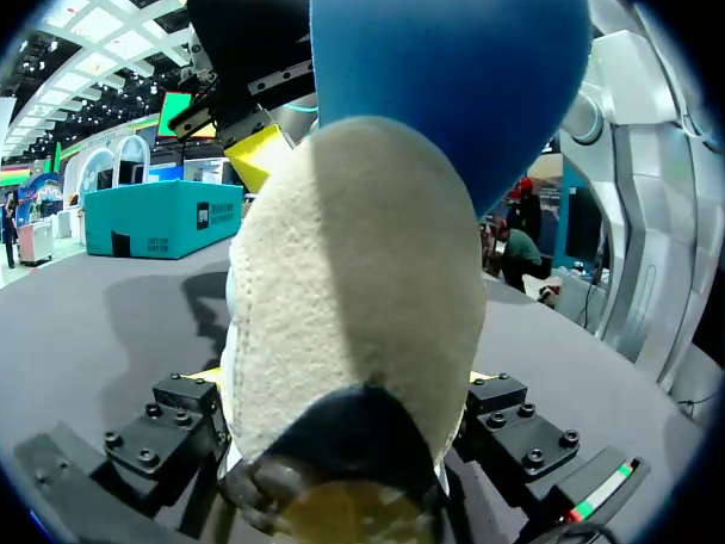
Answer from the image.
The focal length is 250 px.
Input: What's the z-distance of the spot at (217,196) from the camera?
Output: roughly 0.494 meters
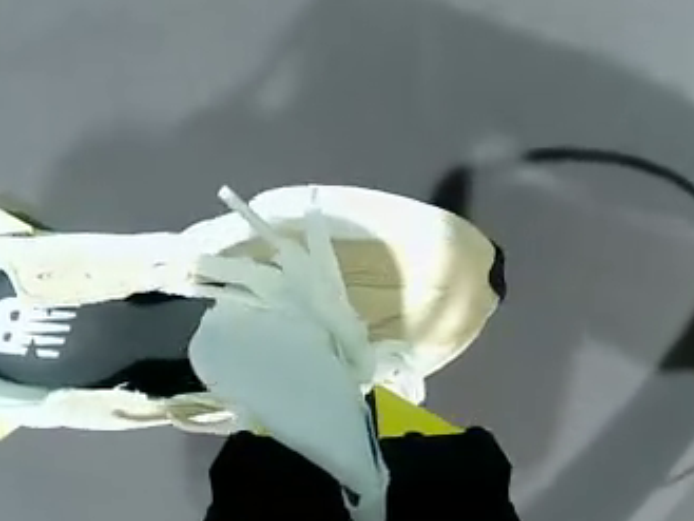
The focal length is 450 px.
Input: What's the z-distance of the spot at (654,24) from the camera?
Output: roughly 0.262 meters
